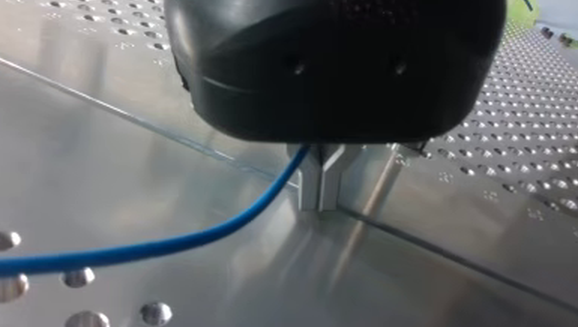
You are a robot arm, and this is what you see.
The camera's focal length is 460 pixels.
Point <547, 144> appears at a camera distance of twenty-eight centimetres.
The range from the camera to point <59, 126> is fifteen centimetres.
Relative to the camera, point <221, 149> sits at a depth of seventeen centimetres.
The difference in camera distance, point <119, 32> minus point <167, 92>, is four centimetres.
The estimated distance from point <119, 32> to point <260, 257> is sixteen centimetres.
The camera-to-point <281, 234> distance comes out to fourteen centimetres.
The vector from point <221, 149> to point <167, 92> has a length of four centimetres.
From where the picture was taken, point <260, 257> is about thirteen centimetres away.
